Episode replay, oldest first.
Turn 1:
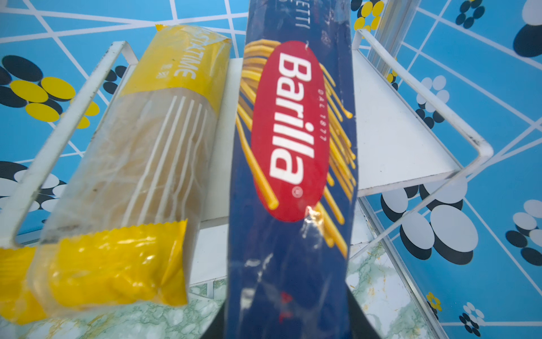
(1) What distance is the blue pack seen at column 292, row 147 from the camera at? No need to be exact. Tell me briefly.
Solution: Looks like 0.07 m.
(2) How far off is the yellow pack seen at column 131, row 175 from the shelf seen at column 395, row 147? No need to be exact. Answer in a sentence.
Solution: That's roughly 0.18 m.
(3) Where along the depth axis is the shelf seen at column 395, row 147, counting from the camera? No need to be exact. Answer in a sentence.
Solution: It's 0.16 m away.
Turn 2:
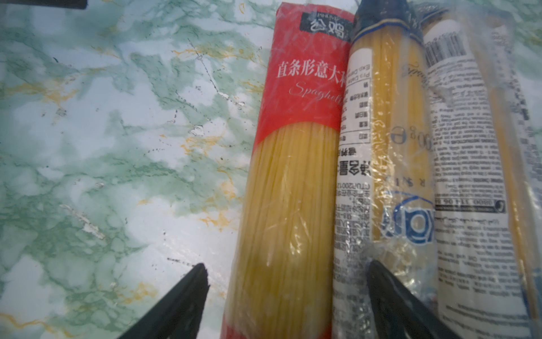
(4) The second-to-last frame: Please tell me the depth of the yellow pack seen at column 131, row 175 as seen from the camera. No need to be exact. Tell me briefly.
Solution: Close to 0.09 m.
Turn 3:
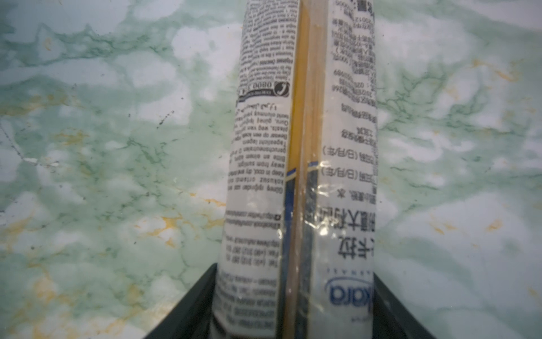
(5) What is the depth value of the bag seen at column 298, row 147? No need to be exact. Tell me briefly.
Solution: 0.07 m or so.
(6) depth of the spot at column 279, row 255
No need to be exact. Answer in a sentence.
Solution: The camera is 0.06 m from the spot at column 279, row 255.
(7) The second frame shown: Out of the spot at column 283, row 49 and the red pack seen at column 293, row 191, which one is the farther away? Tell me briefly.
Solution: Looks like the spot at column 283, row 49.
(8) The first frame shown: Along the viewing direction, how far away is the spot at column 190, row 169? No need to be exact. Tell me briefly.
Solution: 0.11 m from the camera.
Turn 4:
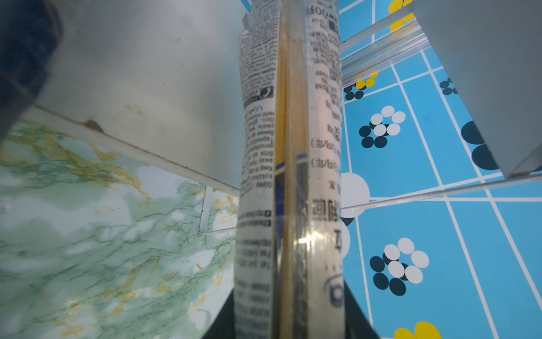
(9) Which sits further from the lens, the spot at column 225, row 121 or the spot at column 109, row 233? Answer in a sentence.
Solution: The spot at column 109, row 233 sits farther back.
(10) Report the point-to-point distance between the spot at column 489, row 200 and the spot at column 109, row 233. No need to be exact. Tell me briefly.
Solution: Straight line: 0.45 m.
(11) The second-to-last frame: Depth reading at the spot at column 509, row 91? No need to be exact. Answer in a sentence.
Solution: The camera is 0.12 m from the spot at column 509, row 91.
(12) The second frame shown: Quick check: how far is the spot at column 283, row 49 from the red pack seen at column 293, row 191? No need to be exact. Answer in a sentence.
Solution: I get 0.10 m.
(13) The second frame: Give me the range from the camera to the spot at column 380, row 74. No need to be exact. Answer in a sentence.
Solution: It's 0.11 m away.
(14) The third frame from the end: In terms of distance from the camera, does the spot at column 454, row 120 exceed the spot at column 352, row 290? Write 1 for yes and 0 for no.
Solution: 1
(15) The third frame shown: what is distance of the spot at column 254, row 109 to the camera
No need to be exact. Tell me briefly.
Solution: Roughly 0.08 m.
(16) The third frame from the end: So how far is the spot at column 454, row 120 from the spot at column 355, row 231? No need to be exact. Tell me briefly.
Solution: Around 0.09 m.
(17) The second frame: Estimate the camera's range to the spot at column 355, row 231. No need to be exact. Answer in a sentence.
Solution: It's about 0.10 m away.
